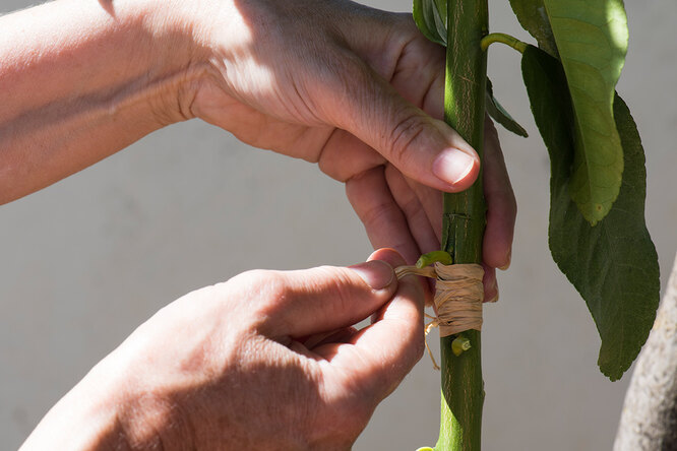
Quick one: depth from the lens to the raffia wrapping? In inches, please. 16.1
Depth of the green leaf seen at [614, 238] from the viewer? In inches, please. 15.6
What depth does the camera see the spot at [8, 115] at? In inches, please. 22.4
